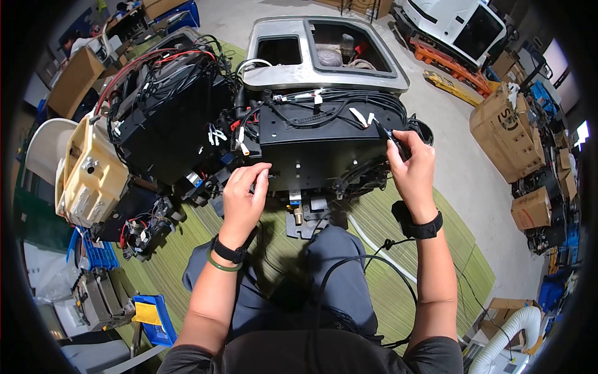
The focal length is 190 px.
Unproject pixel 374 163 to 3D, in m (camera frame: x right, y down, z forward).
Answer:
(0.145, -0.045, 0.370)

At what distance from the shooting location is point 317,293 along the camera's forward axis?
0.394m

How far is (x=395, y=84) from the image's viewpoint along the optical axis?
36.4 centimetres

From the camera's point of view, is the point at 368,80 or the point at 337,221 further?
the point at 337,221

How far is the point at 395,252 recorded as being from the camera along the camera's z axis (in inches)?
33.23

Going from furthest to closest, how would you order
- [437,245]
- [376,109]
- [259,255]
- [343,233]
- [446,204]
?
[446,204] → [259,255] → [343,233] → [376,109] → [437,245]

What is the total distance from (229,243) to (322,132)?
0.768ft

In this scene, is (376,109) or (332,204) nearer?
(376,109)

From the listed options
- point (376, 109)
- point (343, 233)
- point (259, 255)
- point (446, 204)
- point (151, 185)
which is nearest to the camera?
point (376, 109)

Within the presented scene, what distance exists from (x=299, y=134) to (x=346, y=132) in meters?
0.078

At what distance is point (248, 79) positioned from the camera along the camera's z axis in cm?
33.9

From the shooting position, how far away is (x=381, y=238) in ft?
2.925

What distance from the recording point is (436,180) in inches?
37.85

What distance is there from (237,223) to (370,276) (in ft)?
2.539

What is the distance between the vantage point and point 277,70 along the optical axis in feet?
1.150

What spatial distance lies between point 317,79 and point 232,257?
0.367 m

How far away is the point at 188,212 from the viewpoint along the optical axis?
869mm

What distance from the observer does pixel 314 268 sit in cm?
41.9

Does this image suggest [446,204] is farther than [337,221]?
Yes

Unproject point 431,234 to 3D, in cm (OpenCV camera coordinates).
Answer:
(18.9, 7.2, 23.0)

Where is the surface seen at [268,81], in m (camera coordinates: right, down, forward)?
(-0.070, -0.206, 0.337)

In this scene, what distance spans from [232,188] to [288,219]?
53.2cm

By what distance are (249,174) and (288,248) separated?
62.3 cm
